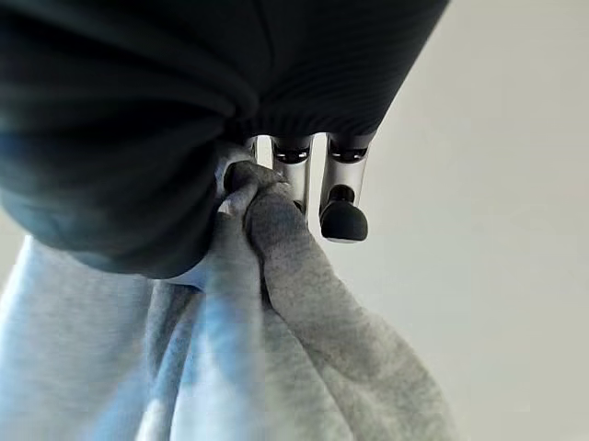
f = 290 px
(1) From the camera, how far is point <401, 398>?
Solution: 7.7 cm
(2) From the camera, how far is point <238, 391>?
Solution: 7.1 cm
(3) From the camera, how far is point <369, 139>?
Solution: 11.0 cm
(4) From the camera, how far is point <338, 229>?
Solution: 11.9 cm
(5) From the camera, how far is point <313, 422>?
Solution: 7.1 cm
